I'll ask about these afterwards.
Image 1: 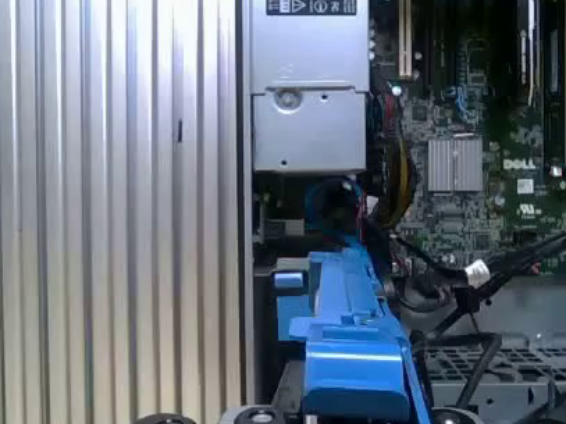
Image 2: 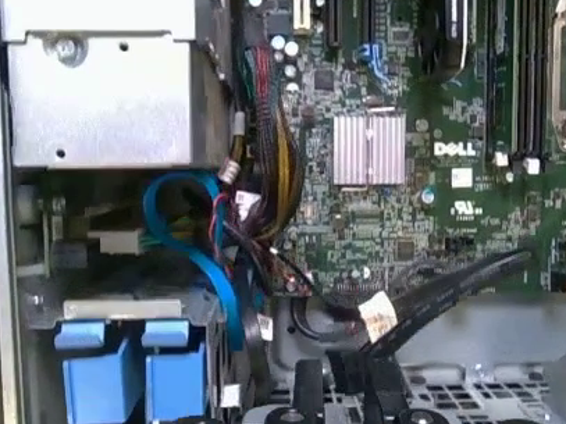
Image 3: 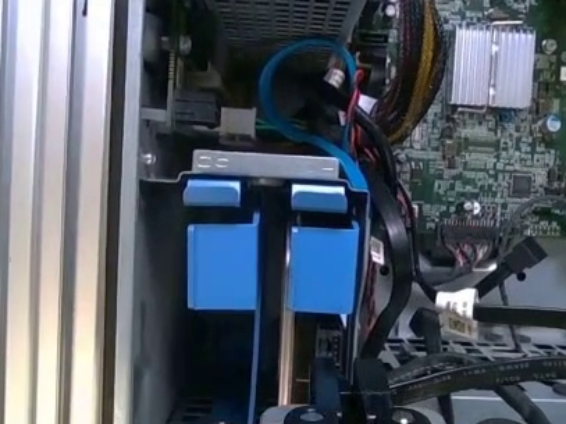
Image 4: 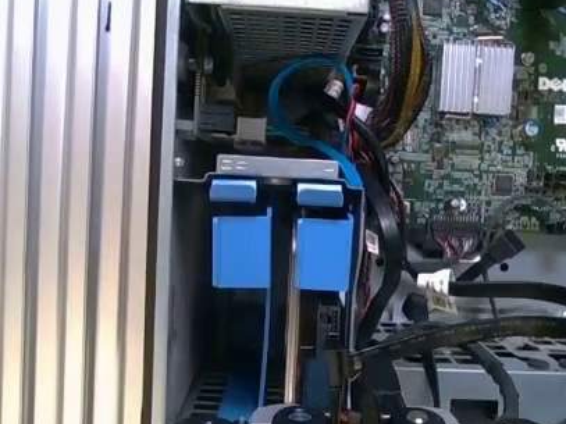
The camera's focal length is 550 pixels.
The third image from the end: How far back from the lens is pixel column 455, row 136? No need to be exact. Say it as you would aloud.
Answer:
three hundred thirty-eight millimetres
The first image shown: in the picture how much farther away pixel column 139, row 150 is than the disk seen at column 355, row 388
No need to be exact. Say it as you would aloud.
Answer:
three hundred seventy-four millimetres
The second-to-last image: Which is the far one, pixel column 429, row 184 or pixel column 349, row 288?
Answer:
pixel column 429, row 184
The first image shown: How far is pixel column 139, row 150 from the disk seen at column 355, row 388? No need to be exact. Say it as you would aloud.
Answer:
four hundred seven millimetres
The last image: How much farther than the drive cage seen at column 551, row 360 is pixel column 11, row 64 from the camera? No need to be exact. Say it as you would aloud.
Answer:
sixty-nine millimetres
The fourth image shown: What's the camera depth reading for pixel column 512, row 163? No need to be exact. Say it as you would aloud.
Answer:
three hundred thirty-four millimetres
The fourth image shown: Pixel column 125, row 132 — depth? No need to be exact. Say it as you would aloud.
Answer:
three hundred fifty-three millimetres
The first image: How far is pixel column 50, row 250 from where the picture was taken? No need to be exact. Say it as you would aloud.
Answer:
four hundred eighty-three millimetres
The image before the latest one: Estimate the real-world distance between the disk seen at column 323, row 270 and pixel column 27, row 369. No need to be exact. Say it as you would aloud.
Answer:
two hundred thirty-nine millimetres
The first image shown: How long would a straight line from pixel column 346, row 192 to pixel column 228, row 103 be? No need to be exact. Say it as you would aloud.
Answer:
one hundred fifty-six millimetres
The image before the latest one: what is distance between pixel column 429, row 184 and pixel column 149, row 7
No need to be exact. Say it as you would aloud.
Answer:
one hundred ninety-two millimetres
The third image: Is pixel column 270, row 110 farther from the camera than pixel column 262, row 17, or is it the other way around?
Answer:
pixel column 270, row 110
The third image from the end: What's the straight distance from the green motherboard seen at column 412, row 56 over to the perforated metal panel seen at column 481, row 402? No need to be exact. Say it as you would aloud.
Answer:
two hundred fifteen millimetres
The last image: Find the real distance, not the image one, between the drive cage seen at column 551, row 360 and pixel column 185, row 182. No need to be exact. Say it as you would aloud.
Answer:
two hundred thirteen millimetres
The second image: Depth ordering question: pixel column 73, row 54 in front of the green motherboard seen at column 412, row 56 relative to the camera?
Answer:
yes
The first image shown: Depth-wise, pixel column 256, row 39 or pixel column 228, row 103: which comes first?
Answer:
pixel column 256, row 39
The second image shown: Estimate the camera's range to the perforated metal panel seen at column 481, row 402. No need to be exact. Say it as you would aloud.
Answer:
three hundred twenty-nine millimetres
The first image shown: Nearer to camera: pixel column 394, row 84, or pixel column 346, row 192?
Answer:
pixel column 346, row 192
